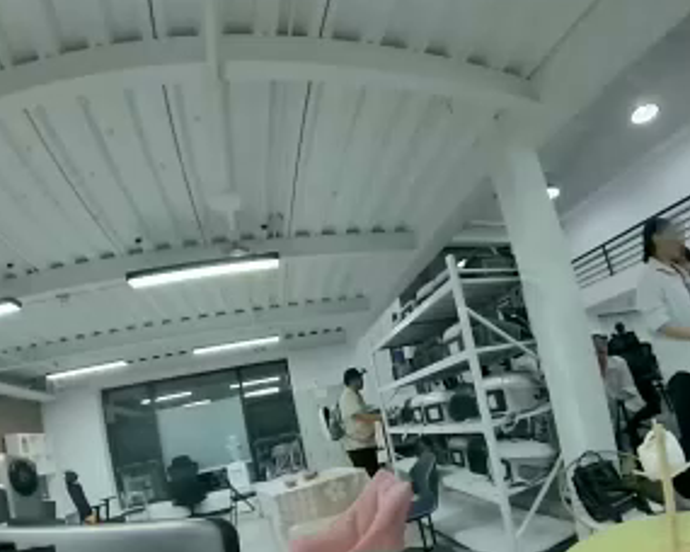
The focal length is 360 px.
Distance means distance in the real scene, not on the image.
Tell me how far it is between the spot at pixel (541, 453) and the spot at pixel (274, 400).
4.309 metres
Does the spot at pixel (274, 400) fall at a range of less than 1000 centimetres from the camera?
Yes
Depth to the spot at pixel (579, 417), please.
1.485 metres
